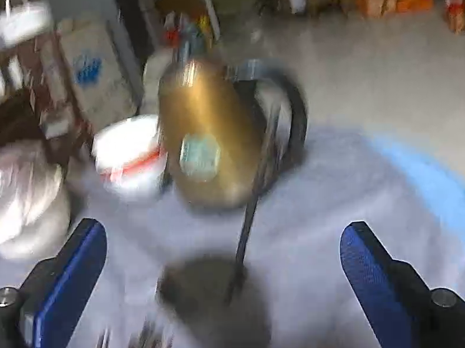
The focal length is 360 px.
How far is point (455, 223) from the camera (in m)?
0.33
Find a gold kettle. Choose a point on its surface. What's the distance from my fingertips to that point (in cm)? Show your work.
Where the fingertips would meet: pixel (220, 224), depth ≈ 12.9 cm
Gold kettle: pixel (211, 114), depth ≈ 45.3 cm
Ahead = object depth - fingertip depth = 45.3 - 12.9 = 32.4 cm
Right of the fingertips ≈ -0.9 cm
Down from the fingertips ≈ -5.0 cm
Straight-line distance = √(ahead² + right² + down²) = √(32.4² + (-0.9)² + (-5.0)²) = 32.8 cm
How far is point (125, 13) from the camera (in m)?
2.85
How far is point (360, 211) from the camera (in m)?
0.42
